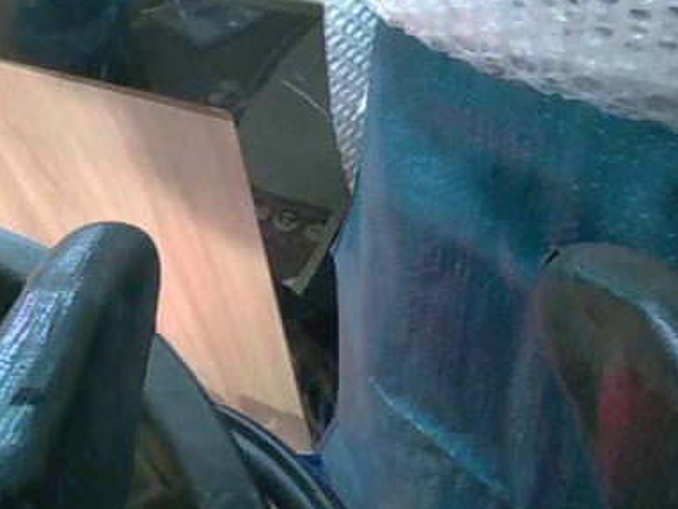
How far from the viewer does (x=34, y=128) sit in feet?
1.956

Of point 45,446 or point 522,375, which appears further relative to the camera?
point 522,375

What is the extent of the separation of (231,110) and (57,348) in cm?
39.6

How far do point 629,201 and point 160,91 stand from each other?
1.122 ft

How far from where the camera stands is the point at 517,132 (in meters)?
0.214

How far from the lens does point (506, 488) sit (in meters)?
0.330

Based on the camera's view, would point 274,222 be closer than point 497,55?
No

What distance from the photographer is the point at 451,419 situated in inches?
13.22

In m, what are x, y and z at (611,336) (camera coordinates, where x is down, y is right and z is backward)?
(0.009, 0.031, -0.084)

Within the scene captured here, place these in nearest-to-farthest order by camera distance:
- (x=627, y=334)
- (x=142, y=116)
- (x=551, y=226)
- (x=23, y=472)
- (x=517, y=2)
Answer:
(x=23, y=472) < (x=627, y=334) < (x=517, y=2) < (x=551, y=226) < (x=142, y=116)

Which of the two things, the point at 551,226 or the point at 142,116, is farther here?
the point at 142,116

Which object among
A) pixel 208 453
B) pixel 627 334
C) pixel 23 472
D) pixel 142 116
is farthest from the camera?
pixel 142 116

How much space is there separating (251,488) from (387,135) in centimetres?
17.2

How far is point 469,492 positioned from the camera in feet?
1.164

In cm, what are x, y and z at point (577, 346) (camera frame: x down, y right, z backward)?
(1.1, 3.0, -9.3)

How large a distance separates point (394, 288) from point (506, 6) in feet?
0.530

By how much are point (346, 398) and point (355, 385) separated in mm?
56

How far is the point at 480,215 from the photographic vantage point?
249mm

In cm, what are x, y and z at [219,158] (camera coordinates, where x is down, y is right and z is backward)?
(-6.7, -8.5, -49.9)

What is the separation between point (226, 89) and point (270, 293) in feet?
0.755

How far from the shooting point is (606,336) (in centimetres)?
8.6

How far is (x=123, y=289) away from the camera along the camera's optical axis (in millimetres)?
81

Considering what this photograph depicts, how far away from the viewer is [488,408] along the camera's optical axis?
311 mm
